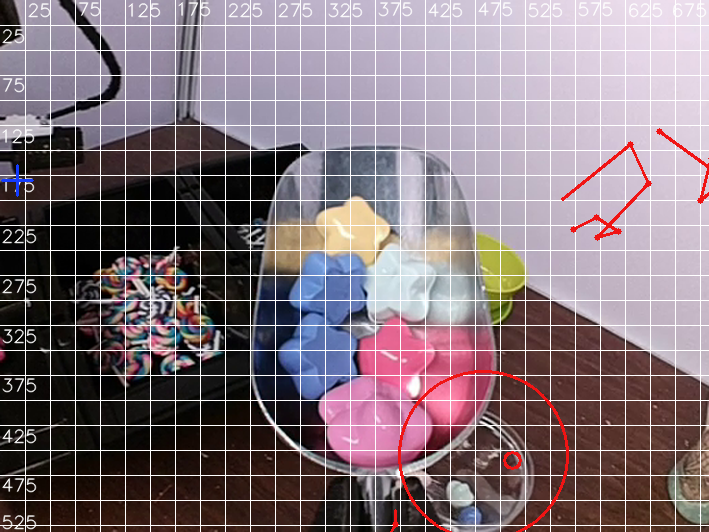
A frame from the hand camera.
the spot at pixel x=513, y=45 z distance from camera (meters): 0.47
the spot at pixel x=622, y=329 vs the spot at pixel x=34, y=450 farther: spot at pixel x=622, y=329
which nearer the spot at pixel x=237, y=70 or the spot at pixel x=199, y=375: spot at pixel x=199, y=375
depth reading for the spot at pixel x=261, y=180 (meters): 0.40
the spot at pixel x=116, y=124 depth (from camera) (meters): 0.70
